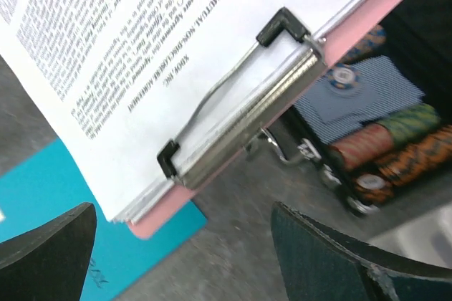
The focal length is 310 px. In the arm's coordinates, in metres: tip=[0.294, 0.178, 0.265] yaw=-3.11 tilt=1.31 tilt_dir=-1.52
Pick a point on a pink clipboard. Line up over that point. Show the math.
Pink clipboard: at (353, 30)
Where the gripper would land: (199, 271)
Error right in the picture ≈ 0.070 m
Error up in the picture ≈ 0.052 m
Picture right, in the arm's axes = (cos(yaw), sin(yaw)) = (cos(-3.11), sin(-3.11)) = (-1.000, -0.032)
Picture up, in the arm's axes = (-sin(yaw), cos(yaw)) = (0.032, -1.000)
Move = error right × picture right + error up × picture up = 0.070 × (-1.000, -0.032) + 0.052 × (0.032, -1.000) = (-0.068, -0.054) m
Target = tip + move = (0.294, 0.178) + (-0.068, -0.054) = (0.226, 0.124) m
Distance to move = √((-0.068)² + (-0.054)²) = 0.087 m
Lined up before moving (within 0.02 m)? 0.087 ≥ 0.02, so no
